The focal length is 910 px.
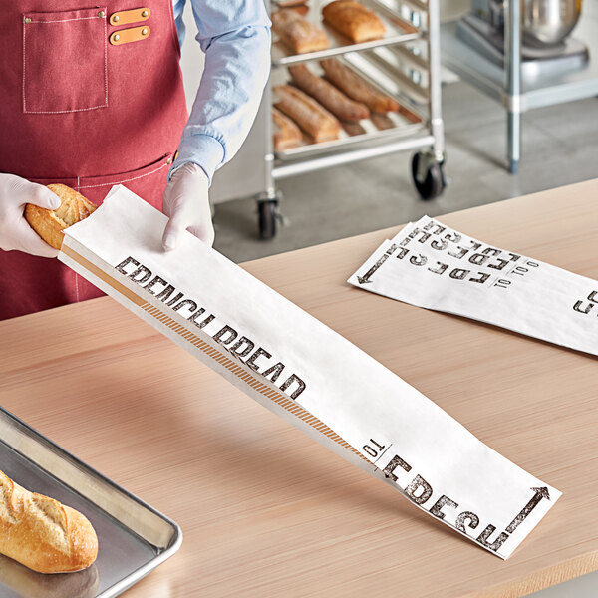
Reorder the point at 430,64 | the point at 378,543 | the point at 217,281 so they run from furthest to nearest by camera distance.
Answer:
the point at 430,64 → the point at 217,281 → the point at 378,543

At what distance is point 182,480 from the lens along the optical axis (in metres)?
1.00

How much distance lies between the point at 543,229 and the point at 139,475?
74 centimetres

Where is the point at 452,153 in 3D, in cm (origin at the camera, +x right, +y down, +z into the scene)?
(62, -59, 367)

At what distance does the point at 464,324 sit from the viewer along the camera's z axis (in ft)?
3.99

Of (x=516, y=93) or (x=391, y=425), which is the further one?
(x=516, y=93)

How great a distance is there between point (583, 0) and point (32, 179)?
3259 mm

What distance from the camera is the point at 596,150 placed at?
3594 mm

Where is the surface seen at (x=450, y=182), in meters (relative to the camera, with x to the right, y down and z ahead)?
(0.58, -0.44, 3.46)

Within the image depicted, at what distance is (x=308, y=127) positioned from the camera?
3.21 metres

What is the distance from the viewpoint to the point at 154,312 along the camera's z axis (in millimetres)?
1064

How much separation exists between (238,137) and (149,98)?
0.17m

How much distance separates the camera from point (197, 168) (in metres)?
1.38

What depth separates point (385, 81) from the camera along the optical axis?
3672 millimetres

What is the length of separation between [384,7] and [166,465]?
265cm

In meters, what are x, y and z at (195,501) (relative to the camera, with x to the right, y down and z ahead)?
(-0.11, 0.22, 0.97)

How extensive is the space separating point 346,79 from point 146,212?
2.37 metres

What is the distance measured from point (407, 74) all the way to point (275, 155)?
732mm

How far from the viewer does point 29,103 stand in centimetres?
148

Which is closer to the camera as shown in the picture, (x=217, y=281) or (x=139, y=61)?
(x=217, y=281)

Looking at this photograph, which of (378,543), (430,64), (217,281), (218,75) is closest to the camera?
(378,543)

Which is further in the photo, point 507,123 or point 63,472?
point 507,123

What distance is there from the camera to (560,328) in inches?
46.9
